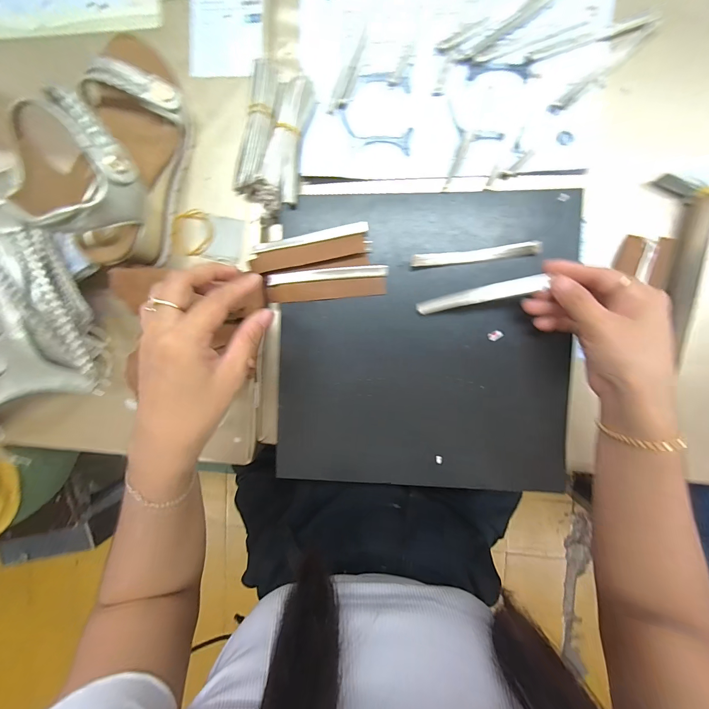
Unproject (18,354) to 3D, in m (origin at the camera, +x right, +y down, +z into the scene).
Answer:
(-0.356, 0.000, 0.337)

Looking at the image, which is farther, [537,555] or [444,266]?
[537,555]

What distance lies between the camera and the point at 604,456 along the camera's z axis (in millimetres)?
287

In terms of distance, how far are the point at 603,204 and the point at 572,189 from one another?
3.6 centimetres

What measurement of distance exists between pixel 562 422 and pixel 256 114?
1.444 ft

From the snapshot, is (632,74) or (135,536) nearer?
(135,536)

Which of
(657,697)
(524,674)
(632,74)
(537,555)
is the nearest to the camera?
(524,674)

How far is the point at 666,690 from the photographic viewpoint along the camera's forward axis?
22.9cm

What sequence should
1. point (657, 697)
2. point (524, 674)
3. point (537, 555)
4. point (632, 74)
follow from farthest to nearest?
point (537, 555)
point (632, 74)
point (657, 697)
point (524, 674)

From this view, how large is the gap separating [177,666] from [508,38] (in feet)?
2.119

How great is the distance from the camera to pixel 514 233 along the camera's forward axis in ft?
1.034

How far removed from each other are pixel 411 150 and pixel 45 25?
1.393 feet

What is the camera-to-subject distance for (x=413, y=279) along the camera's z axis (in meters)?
0.325

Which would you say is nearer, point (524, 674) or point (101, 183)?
point (524, 674)

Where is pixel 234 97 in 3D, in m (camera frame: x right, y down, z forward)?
(-0.133, -0.284, 0.350)

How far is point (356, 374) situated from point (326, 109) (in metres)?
0.284

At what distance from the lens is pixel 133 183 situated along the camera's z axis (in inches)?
11.36

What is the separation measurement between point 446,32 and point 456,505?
0.546m

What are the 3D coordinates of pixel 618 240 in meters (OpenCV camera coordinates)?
(0.271, -0.117, 0.326)

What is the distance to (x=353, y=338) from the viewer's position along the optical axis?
0.334 meters

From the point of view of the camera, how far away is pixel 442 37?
1.053 ft

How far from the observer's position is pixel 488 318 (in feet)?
1.050

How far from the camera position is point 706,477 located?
0.394m
